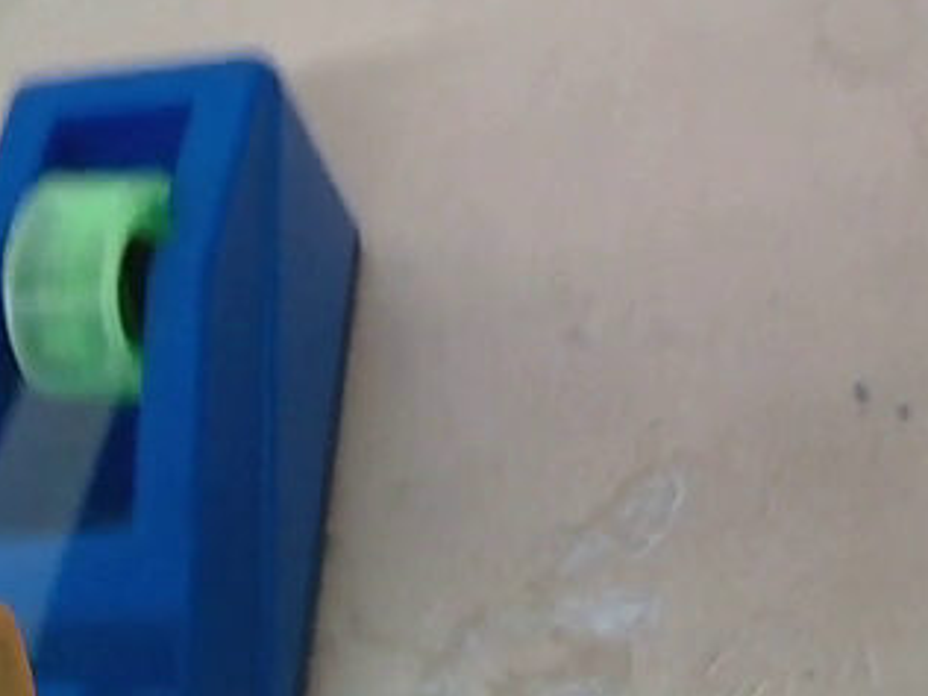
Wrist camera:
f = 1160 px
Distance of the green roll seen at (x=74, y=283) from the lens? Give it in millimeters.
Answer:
199 millimeters
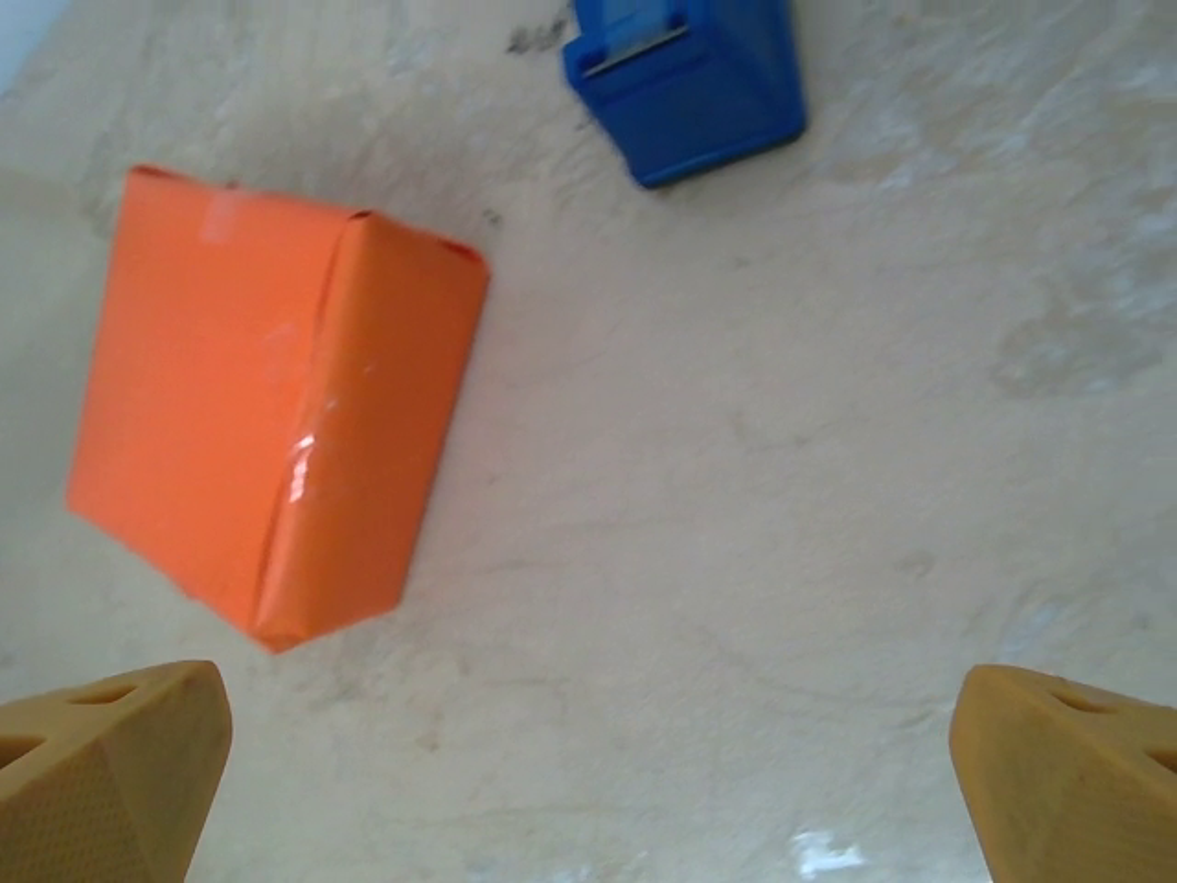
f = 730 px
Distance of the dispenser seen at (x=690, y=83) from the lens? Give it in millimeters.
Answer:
200 millimeters
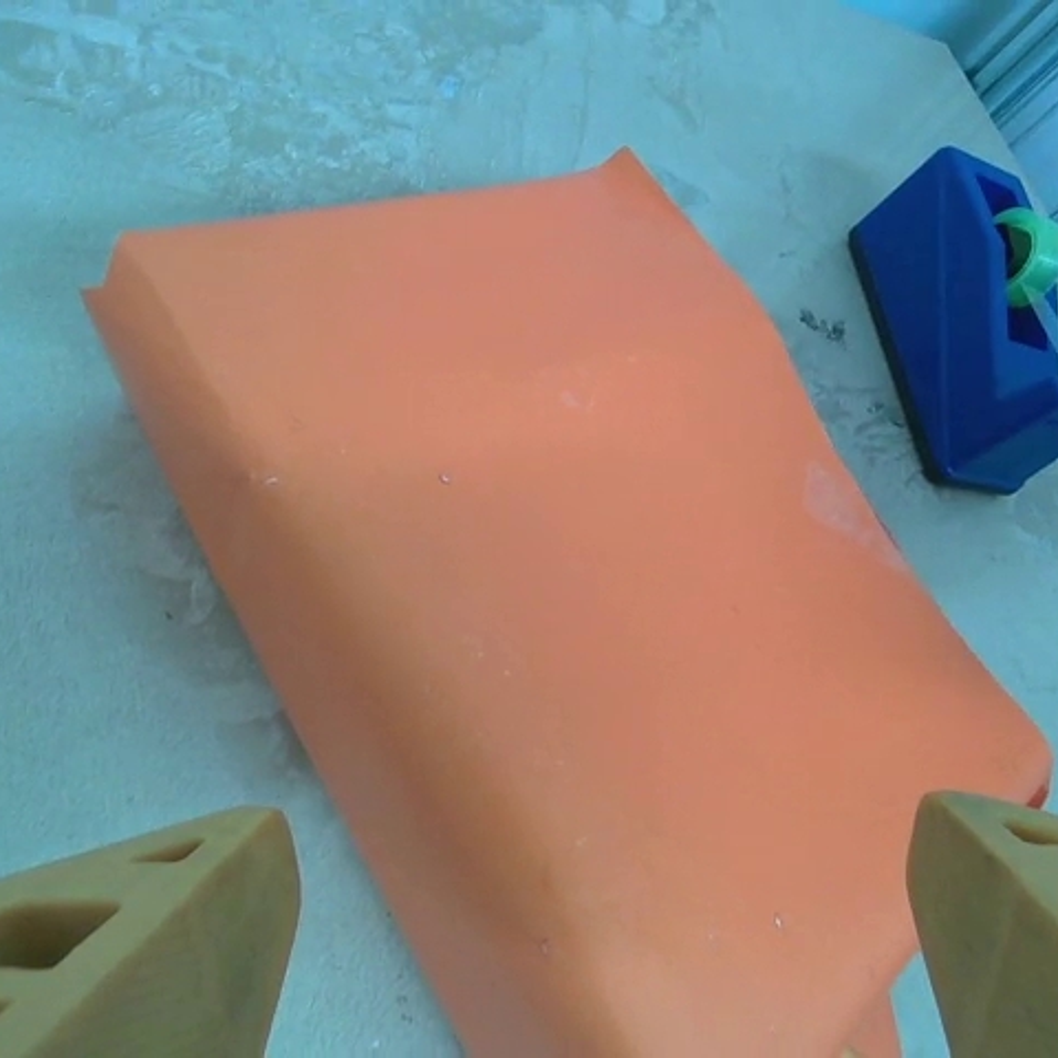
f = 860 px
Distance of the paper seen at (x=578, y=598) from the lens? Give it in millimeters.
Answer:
178 millimeters
